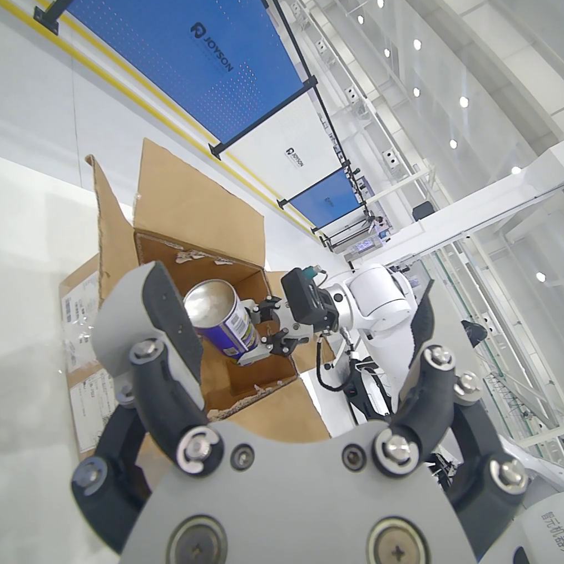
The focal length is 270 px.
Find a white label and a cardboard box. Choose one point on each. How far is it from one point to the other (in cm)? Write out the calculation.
White label: at (79, 306), depth ≈ 32.6 cm
Cardboard box: at (190, 224), depth ≈ 38.7 cm
Offset across the image ≈ 16.5 cm
Depth offset = 38.7 − 32.6 = 6.1 cm
Distance = √(offset across the image² + depth offset²) = √(16.5² + 6.1²) = 17.6 cm
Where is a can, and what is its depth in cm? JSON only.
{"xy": [232, 336], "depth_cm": 34.3}
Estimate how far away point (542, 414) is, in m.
6.20
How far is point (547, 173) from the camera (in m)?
4.73
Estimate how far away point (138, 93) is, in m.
1.79
